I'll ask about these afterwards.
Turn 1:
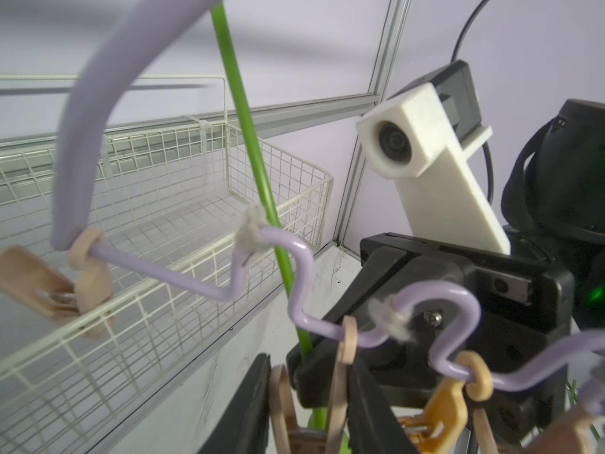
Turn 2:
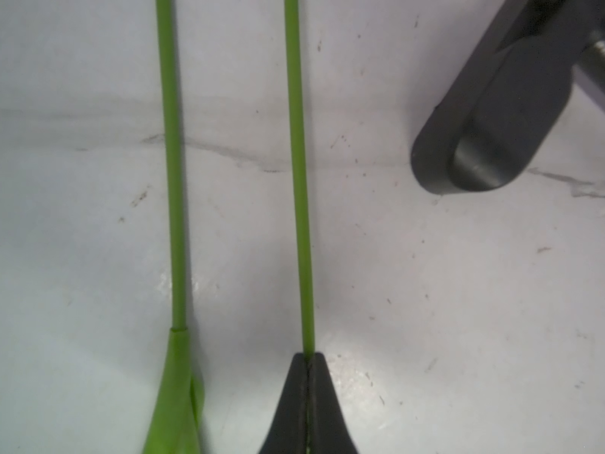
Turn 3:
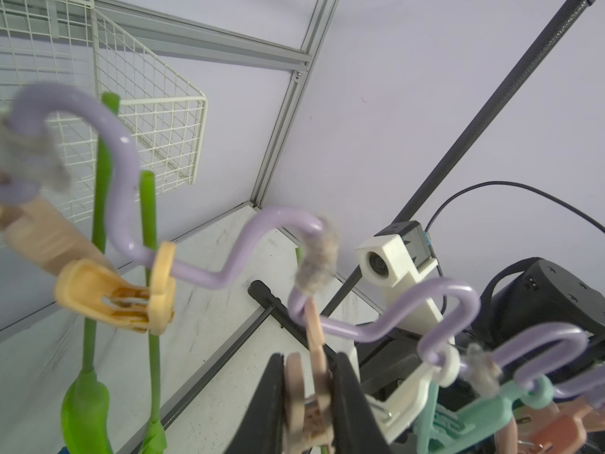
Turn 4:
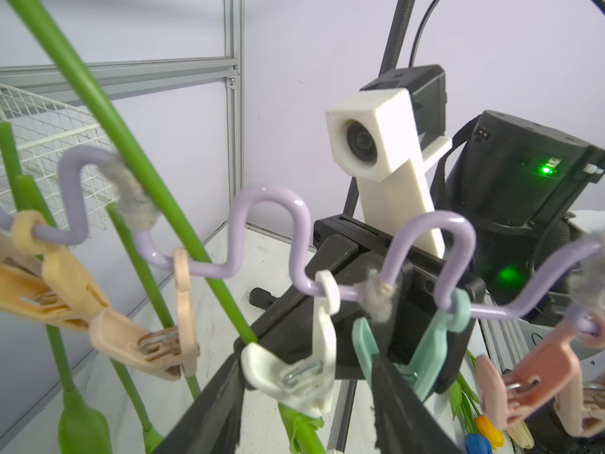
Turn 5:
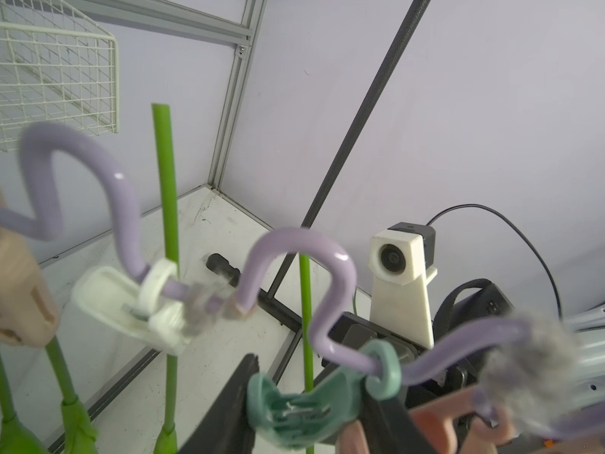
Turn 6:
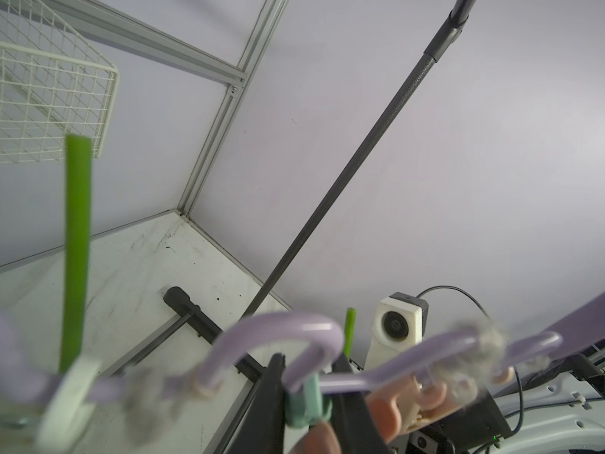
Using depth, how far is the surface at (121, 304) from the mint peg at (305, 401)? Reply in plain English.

~53.1 cm

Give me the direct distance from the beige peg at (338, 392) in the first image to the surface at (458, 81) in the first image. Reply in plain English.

Estimated: 12.4 cm.

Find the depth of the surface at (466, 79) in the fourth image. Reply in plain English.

It's about 46.5 cm away.

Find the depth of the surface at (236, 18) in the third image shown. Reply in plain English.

Depth: 38.9 cm.

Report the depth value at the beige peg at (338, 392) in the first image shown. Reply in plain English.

Roughly 8.0 cm from the viewpoint.

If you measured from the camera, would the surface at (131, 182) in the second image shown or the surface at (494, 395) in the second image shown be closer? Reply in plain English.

The surface at (131, 182) in the second image shown, I think.

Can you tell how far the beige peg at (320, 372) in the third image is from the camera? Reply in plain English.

About 8.0 cm from the camera.

